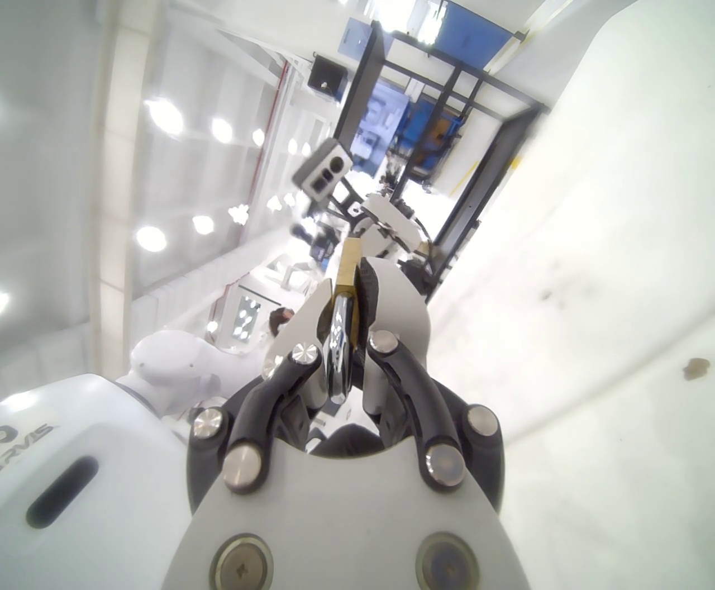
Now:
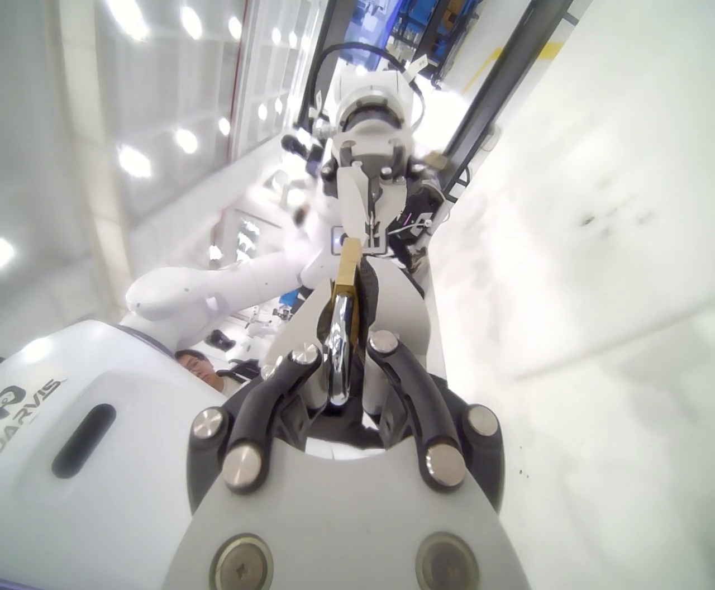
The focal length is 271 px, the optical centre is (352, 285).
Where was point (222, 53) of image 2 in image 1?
[245, 156]
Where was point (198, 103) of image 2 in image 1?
[218, 193]
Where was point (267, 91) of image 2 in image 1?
[281, 187]
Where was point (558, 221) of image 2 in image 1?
[526, 295]
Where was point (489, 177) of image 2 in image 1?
[469, 261]
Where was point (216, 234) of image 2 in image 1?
[216, 309]
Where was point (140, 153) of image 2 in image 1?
[159, 230]
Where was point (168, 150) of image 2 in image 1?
[185, 230]
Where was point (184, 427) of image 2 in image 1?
[162, 493]
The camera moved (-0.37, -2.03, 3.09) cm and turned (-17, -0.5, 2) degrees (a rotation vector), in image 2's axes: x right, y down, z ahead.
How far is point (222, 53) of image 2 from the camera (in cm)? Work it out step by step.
Match in image 1: (245, 156)
Lens distortion: too large to triangulate
Depth ≈ 361.5 cm
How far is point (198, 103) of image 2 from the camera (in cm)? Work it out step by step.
Match in image 1: (218, 193)
Lens distortion: too large to triangulate
Depth ≈ 366.6 cm
